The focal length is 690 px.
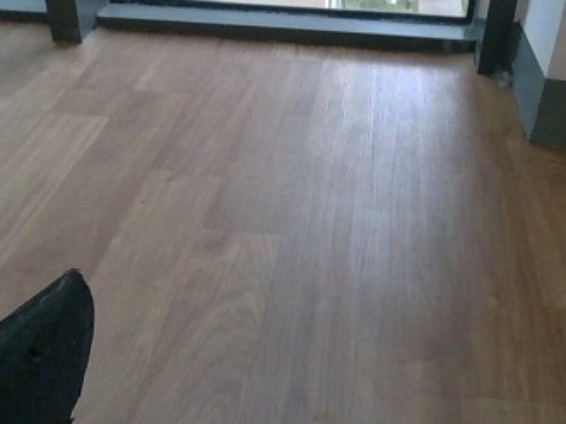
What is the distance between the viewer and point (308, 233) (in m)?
0.91

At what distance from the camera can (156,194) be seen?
39.03 inches

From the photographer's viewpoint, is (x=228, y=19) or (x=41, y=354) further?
(x=228, y=19)

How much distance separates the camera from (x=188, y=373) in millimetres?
734

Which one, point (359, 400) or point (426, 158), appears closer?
point (359, 400)

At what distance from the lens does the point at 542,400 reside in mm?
703

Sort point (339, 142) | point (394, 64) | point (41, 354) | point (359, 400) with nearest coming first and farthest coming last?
point (41, 354)
point (359, 400)
point (339, 142)
point (394, 64)

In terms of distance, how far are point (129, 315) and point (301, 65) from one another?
0.72 meters

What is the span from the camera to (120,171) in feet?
3.42

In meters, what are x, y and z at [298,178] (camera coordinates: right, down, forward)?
(0.023, -0.051, 1.020)

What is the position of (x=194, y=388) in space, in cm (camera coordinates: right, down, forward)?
(-9.1, 18.0, 71.9)

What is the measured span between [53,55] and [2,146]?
1.193 feet

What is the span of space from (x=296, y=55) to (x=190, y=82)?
243 mm

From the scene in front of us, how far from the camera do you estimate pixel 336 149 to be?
1089 mm

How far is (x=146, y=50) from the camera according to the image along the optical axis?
1.42 m

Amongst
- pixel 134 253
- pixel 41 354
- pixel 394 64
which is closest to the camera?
pixel 41 354

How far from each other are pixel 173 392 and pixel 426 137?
2.020ft

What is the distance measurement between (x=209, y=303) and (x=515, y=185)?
493mm

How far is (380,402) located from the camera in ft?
2.31

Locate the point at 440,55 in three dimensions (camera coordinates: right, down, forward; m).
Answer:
(0.330, -0.329, 1.399)

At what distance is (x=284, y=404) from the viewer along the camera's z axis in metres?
0.70

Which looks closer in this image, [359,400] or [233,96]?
[359,400]

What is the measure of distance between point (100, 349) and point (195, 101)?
1.912 feet
